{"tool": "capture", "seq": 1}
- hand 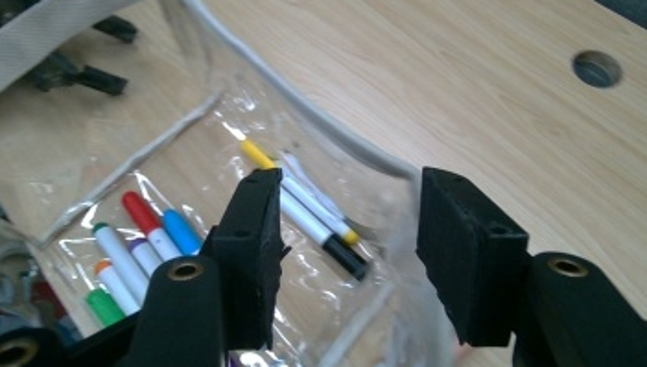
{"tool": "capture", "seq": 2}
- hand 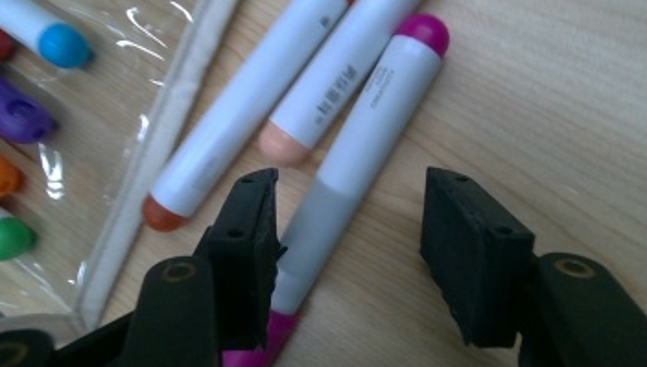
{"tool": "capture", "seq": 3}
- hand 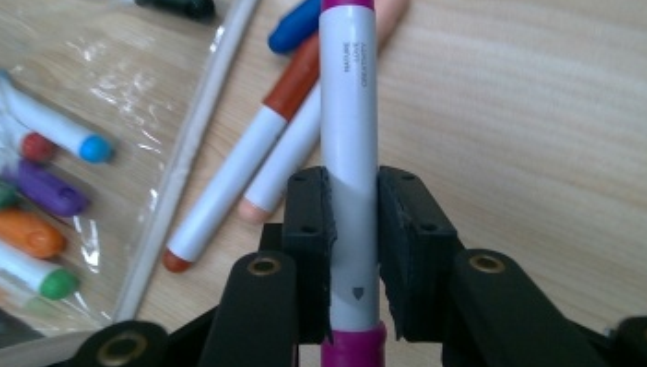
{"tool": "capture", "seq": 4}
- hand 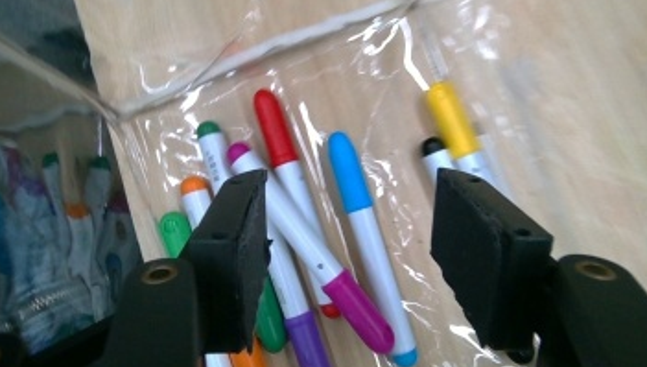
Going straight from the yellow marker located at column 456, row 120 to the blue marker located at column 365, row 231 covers 3.2 in.
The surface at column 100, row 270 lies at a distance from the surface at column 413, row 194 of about 7.6 in.
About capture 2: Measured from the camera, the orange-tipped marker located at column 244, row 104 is 4.6 in away.
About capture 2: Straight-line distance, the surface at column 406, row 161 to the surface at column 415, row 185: 0.3 in.
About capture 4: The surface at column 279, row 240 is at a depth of 8.9 in.
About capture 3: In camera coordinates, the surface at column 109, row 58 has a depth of 8.7 in.
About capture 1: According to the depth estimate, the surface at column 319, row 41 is 16.6 in from the camera.
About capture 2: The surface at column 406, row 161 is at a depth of 4.6 in.
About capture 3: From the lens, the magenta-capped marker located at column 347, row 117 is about 4.0 in away.
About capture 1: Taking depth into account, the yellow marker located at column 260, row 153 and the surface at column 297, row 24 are 6.7 in apart.
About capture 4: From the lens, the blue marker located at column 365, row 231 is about 8.9 in away.
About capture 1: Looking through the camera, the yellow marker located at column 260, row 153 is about 13.7 in away.
